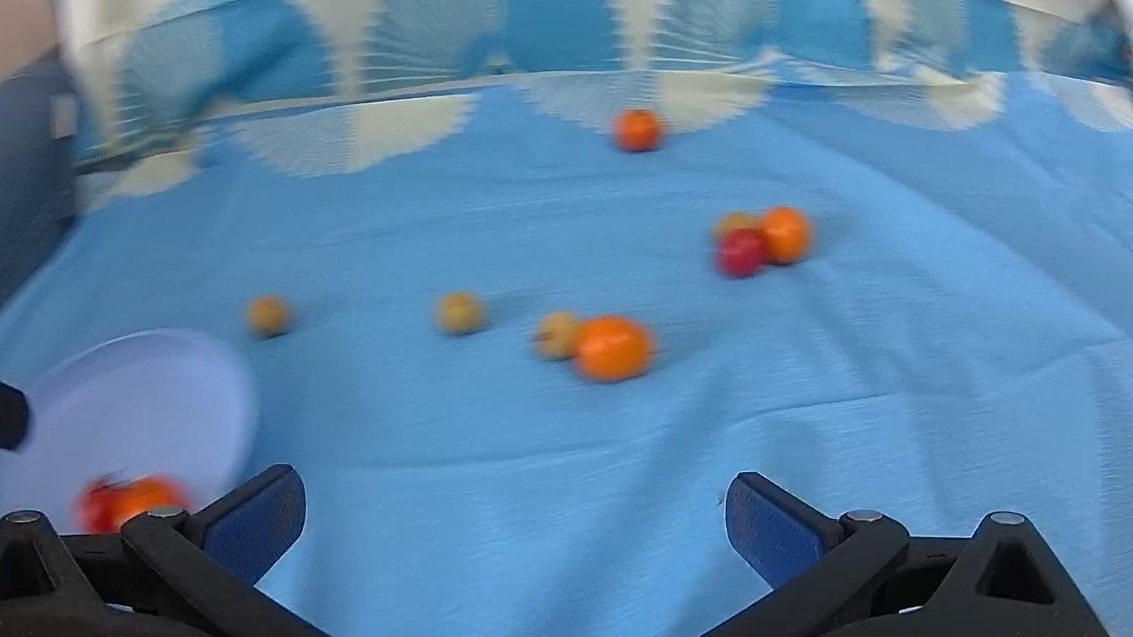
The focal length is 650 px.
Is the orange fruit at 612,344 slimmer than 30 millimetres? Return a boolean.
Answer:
False
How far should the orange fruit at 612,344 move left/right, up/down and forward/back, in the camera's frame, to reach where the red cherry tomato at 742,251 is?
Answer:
Right 92 millimetres / up 56 millimetres / forward 58 millimetres
